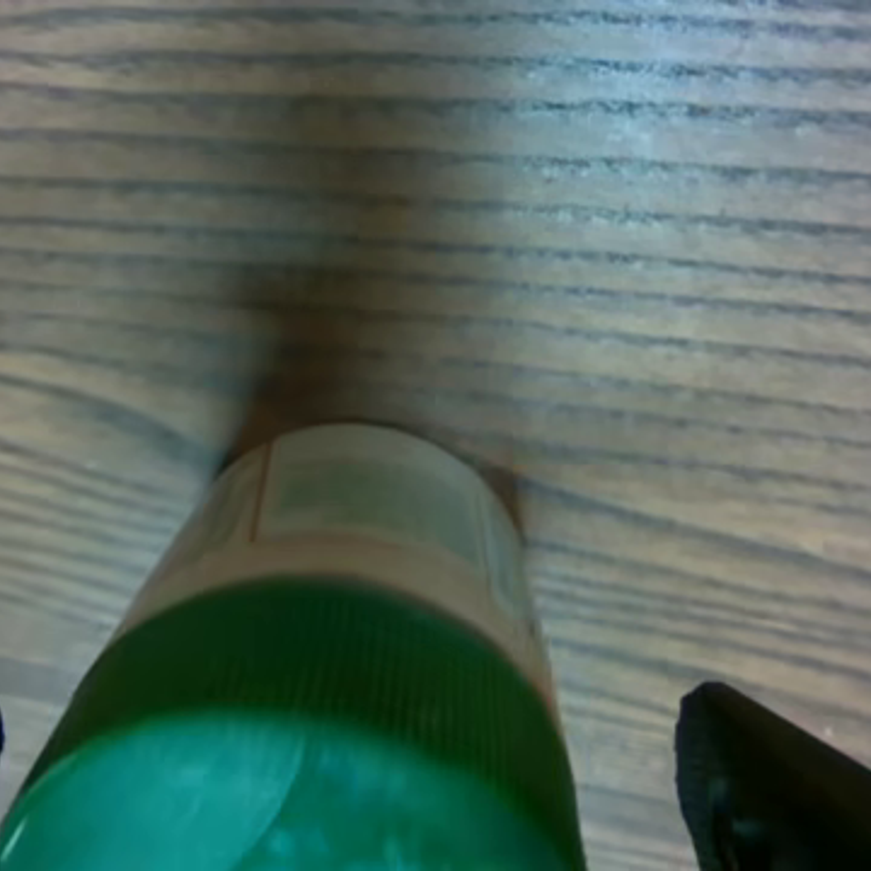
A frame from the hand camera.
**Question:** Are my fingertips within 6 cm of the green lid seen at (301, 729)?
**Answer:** Yes.

